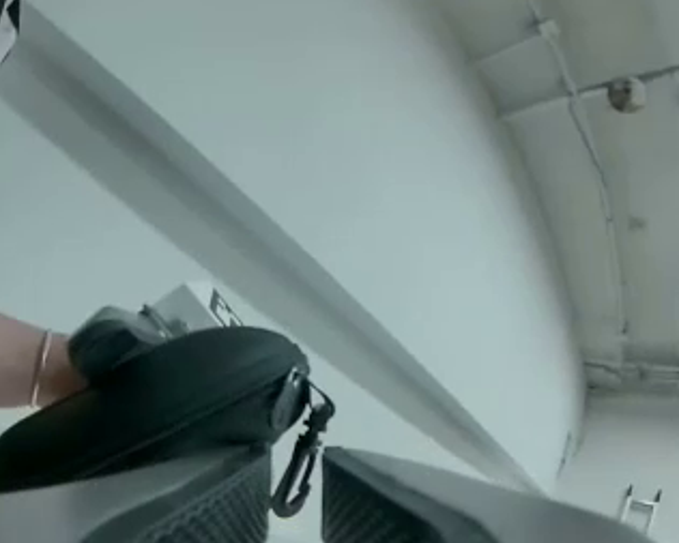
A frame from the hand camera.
Judge whether the spot at pixel [475, 78] lies more than 250cm away from the camera. (Y/N)
Answer:
N
Could you estimate how far the spot at pixel [145, 123] is from the camera (centimeters)? A rough figure will do.
Answer:
63cm
how about the spot at pixel [127, 269], is it farther than 120cm from the camera
(Y/N)
Answer:
N
Measure how much further back the spot at pixel [561, 196] is relative to the spot at pixel [239, 80]. Measure in centimeters. A rough figure will do.
Answer:
137cm
What distance separates the spot at pixel [145, 123] from the spot at pixel [127, 269] (centimeters)? A rough figure will do.
Answer:
35cm
